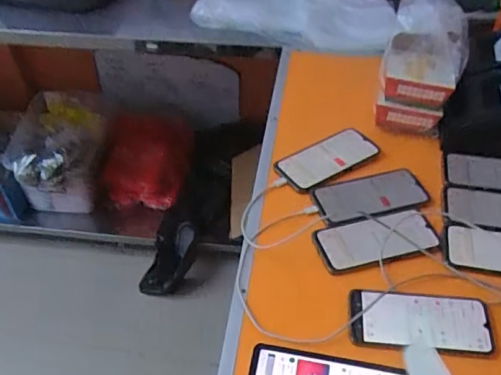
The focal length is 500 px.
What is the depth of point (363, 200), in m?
0.753
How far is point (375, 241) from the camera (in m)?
0.702
